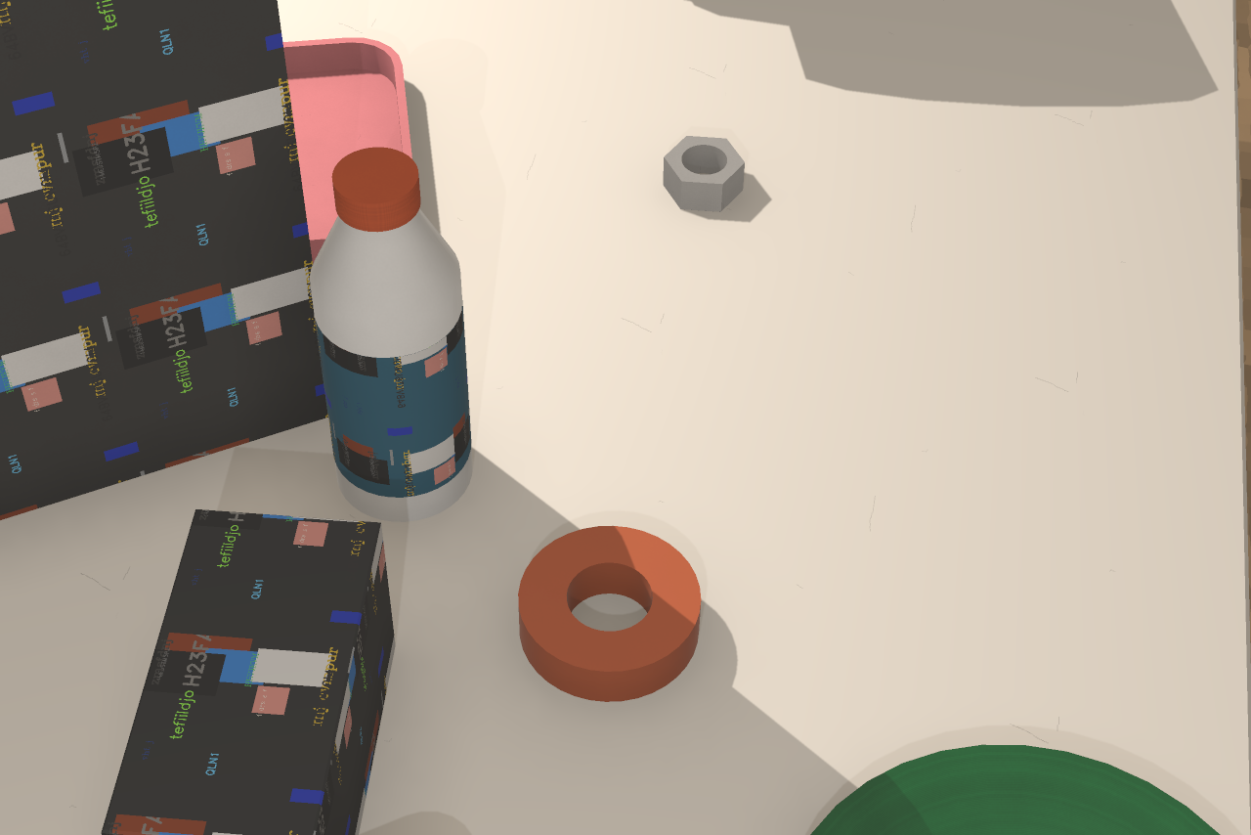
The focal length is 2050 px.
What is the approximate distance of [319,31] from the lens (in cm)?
102.0

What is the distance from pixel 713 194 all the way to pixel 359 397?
237mm

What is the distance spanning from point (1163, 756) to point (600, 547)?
0.22 metres

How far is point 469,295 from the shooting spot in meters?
0.89

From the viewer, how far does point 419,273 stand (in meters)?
0.72

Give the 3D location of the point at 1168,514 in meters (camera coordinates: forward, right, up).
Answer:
(0.815, 0.216, -0.039)

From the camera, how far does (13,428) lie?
0.77 m

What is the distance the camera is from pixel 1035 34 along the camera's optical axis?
40.42 inches

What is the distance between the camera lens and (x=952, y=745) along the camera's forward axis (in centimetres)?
74.0

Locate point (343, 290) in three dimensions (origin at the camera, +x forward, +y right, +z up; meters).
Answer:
(0.726, -0.100, 0.045)

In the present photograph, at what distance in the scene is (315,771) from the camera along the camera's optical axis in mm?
643

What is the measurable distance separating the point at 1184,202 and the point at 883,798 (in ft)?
1.22

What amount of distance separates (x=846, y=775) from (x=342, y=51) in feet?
1.49

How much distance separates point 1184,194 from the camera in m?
0.95

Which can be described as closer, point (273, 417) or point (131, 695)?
point (131, 695)

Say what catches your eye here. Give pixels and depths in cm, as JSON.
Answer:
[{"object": "nut", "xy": [710, 162], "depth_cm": 94.6}]

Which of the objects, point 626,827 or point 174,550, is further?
point 174,550

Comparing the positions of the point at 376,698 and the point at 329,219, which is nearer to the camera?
the point at 376,698
